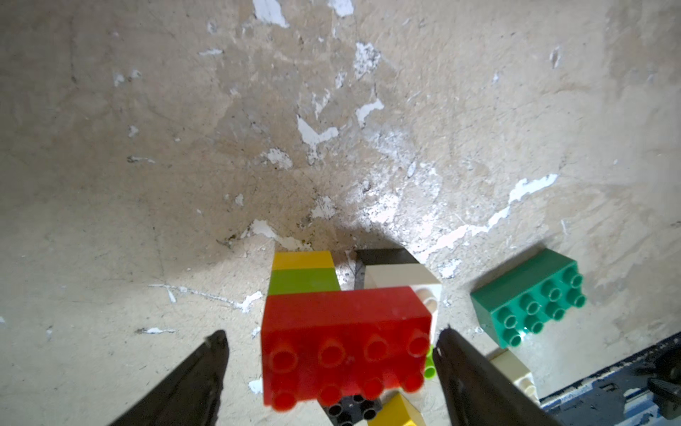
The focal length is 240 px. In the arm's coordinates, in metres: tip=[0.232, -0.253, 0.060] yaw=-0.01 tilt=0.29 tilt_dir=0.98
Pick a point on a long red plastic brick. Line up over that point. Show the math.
Long red plastic brick: at (347, 325)
Where the gripper would land: (338, 343)
Error right in the image ≈ 0.002 m
Error up in the image ≈ 0.015 m
Image right, in the arm's axes = (cos(yaw), sin(yaw)) = (cos(-0.01), sin(-0.01)) = (1.000, -0.010)
Image up, in the arm's axes = (-sin(yaw), cos(yaw)) = (0.010, 1.000)
Move = error right × image right + error up × image up = 0.002 × (1.000, -0.010) + 0.015 × (0.010, 1.000) = (0.002, 0.015) m
New position = tip + move = (0.232, -0.253) + (0.002, 0.015) = (0.234, -0.238) m
Distance to move = √(0.002² + 0.015²) = 0.015 m
Lined up to begin with (within 0.02 m)? 0.015 < 0.02, so yes
